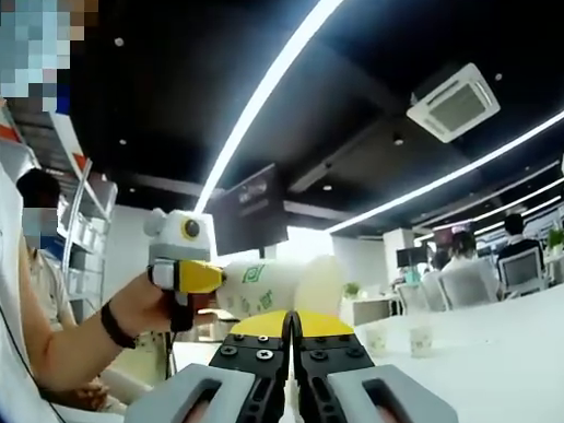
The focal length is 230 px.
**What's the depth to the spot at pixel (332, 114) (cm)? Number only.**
287

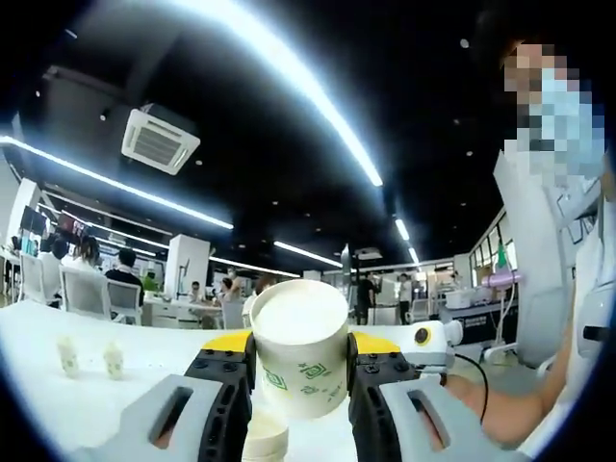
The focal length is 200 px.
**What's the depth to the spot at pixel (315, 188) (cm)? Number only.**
322

